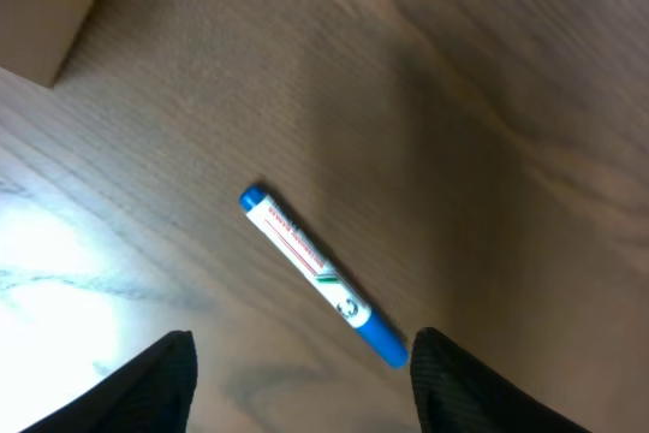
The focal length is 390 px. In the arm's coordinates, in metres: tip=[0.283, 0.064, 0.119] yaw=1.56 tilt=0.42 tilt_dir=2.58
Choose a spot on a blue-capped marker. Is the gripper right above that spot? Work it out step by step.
Blue-capped marker: at (273, 223)
Going straight down, the gripper lands at: (249, 259)
Error right in the image ≈ 0.012 m
Error up in the image ≈ 0.022 m
Image right, in the arm's axes = (cos(yaw), sin(yaw)) = (cos(1.56), sin(1.56)) = (0.011, 1.000)
Image up, in the arm's axes = (-sin(yaw), cos(yaw)) = (-1.000, 0.011)
Move = error right × image right + error up × image up = 0.012 × (0.011, 1.000) + 0.022 × (-1.000, 0.011) = (-0.022, 0.012) m
Goal = tip + move = (0.283, 0.064) + (-0.022, 0.012) = (0.261, 0.076) m
Distance to move = √((-0.022)² + 0.012²) = 0.025 m
Lined up (within 0.02 m)? 0.025 ≥ 0.02, so no
